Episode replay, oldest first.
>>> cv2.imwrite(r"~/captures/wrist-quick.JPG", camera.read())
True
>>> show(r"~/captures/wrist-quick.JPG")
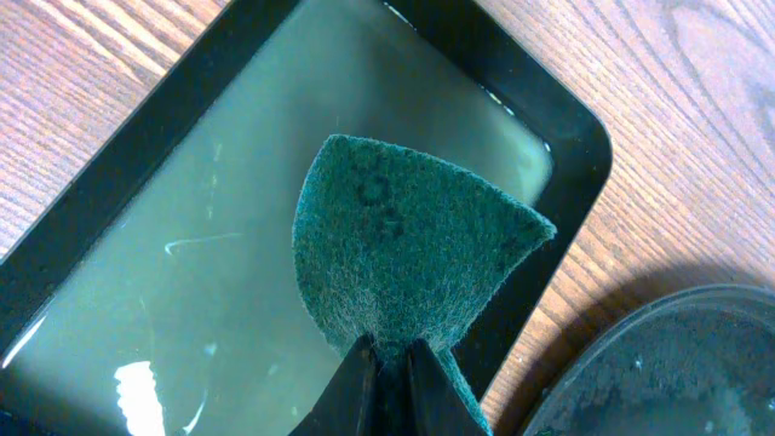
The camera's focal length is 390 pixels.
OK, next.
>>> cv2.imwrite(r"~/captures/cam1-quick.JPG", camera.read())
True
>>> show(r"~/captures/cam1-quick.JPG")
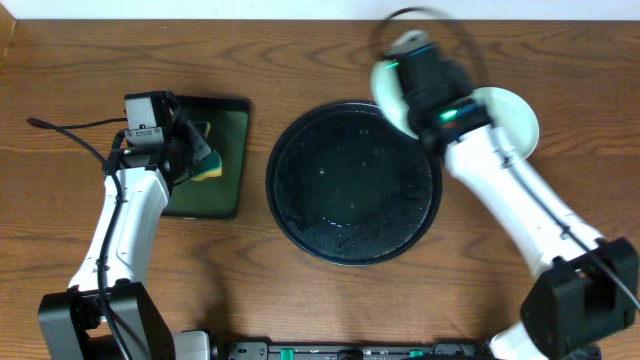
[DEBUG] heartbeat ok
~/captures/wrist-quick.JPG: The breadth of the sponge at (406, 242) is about 2 inches.
